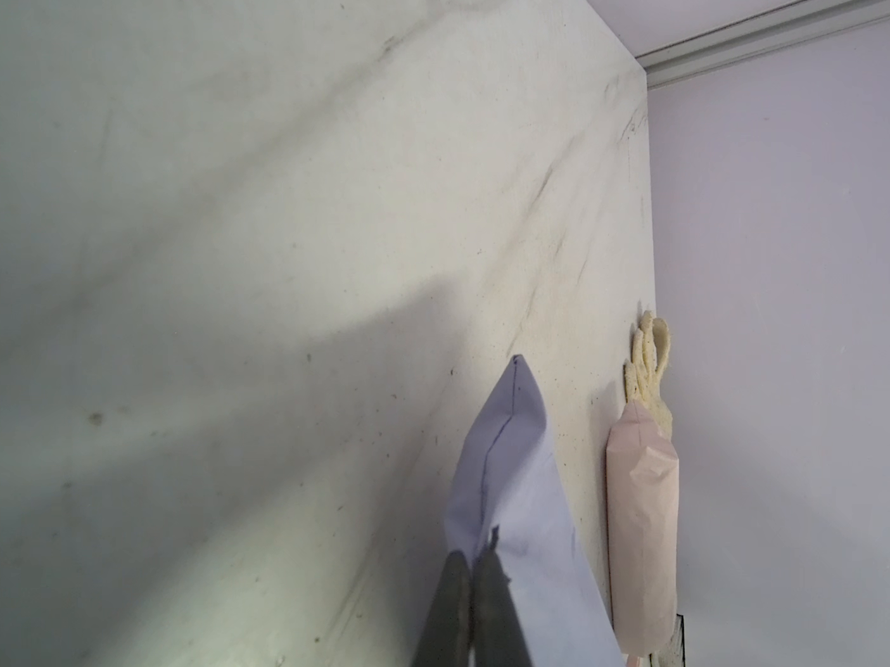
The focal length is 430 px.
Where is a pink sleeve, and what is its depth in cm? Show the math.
Position in the image: (643, 531)
Edges: (608, 528), (676, 528)
Size in pixels = 676 - 608 = 68 px
Physical size ≈ 4.9 cm
Depth = focal length * physical size / size in pixels = 430 * 4.9 / 68 = 31.0 cm
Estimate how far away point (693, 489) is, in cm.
60.0
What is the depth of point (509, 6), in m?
0.198
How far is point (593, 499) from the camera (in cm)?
30.3
